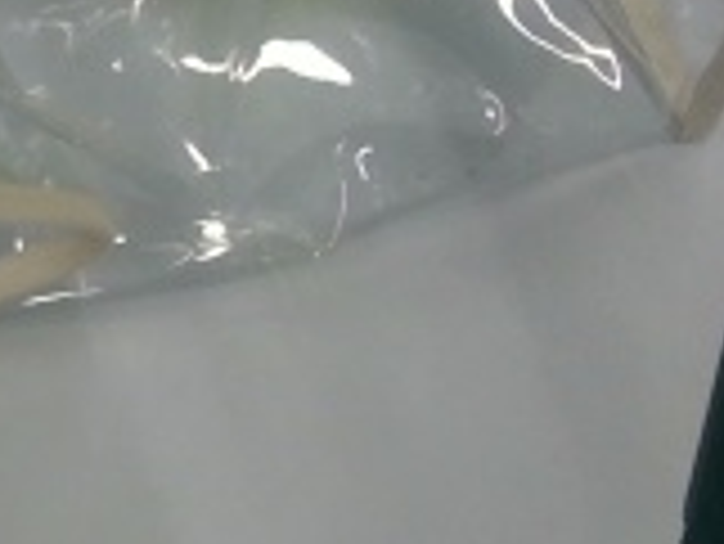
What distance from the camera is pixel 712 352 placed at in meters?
0.30

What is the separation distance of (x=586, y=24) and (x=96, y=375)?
0.19 m

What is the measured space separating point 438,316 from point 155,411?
0.274 ft

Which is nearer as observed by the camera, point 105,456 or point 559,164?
point 105,456

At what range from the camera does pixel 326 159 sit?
0.30m

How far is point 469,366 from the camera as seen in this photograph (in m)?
0.28

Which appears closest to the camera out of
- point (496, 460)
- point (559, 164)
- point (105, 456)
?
point (105, 456)

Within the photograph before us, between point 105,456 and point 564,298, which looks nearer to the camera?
point 105,456

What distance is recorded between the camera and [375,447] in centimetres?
26.2

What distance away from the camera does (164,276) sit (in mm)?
270

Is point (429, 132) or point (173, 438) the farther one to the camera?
point (429, 132)

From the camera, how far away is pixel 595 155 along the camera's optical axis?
317 mm

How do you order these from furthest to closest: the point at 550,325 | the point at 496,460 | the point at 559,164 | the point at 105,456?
the point at 559,164 > the point at 550,325 > the point at 496,460 > the point at 105,456

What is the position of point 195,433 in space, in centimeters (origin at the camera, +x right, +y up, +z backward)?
(-4.3, -4.2, -25.3)

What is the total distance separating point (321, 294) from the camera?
27.9 centimetres

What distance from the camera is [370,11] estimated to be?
0.32 m

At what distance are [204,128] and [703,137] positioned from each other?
14.9cm

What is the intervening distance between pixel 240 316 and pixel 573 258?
0.10 meters

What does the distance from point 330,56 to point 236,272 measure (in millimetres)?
80

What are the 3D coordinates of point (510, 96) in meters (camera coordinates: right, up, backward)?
(0.042, 0.052, -0.319)

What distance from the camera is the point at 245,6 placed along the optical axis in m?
0.32

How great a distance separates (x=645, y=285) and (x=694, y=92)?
0.06 meters

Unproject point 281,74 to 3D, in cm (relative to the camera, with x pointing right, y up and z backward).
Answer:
(-2.6, 6.0, -30.7)
